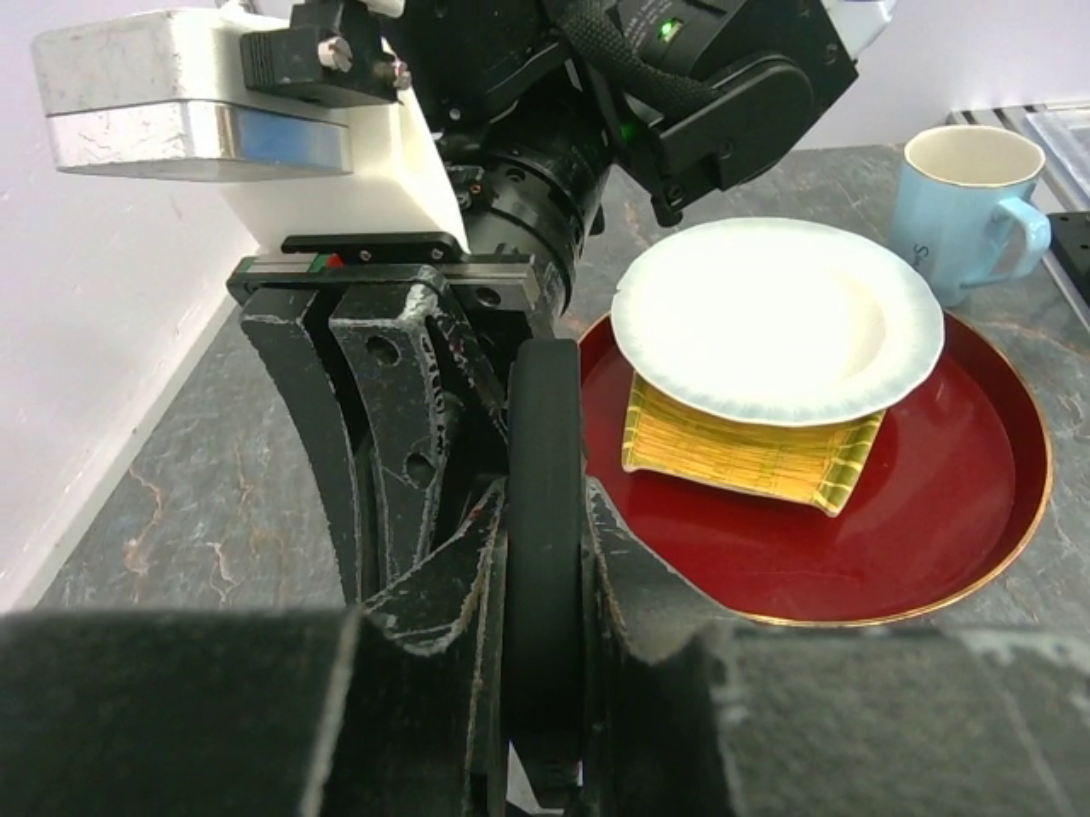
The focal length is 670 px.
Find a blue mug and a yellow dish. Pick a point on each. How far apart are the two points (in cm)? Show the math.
Blue mug: at (971, 189), depth ≈ 41.7 cm
Yellow dish: at (750, 462), depth ≈ 39.5 cm
Offset in the image plane ≈ 22.5 cm
Depth offset = 41.7 − 39.5 = 2.2 cm
Total distance = √(offset in the image plane² + depth offset²) = √(22.5² + 2.2²) = 22.6 cm
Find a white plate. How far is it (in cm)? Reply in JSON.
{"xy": [775, 314], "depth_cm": 46.8}
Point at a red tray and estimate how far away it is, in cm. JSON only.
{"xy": [954, 494], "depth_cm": 38.9}
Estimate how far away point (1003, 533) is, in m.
0.36
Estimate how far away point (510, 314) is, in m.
0.16
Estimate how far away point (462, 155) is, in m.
0.20
